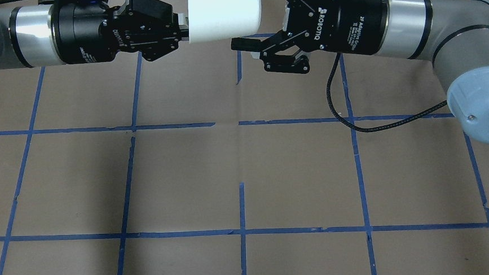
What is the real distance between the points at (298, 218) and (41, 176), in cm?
55.9
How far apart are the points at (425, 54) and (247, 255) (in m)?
0.493
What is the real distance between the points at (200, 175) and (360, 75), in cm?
43.5
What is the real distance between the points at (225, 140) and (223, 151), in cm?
2.5
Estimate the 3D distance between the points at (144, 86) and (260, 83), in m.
0.275
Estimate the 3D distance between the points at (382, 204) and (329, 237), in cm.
12.9
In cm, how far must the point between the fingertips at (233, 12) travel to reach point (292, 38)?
7.9
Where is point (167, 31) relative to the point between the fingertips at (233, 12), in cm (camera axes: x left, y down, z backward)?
8.2, 2.1, -0.8
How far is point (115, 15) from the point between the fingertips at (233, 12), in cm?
14.1
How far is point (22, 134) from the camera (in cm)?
90.3
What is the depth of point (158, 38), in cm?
50.8
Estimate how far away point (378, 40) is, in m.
0.458
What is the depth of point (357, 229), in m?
0.773
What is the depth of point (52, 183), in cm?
85.1
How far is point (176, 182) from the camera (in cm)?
83.5
